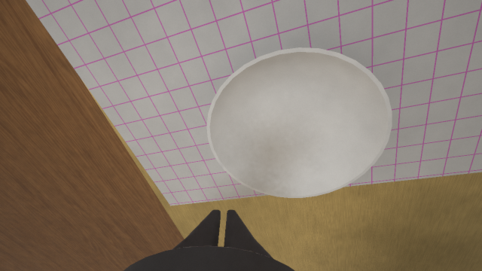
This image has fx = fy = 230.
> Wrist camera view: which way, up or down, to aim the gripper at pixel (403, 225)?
Down.
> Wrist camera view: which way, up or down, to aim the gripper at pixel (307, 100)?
Up.
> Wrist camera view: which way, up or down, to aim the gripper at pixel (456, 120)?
Up.
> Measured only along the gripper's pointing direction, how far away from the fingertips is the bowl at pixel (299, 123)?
4.4 in.
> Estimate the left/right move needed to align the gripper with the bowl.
Right 2.7 in.
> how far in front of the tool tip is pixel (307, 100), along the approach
4.3 in.
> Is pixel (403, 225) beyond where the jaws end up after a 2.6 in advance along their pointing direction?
Yes.
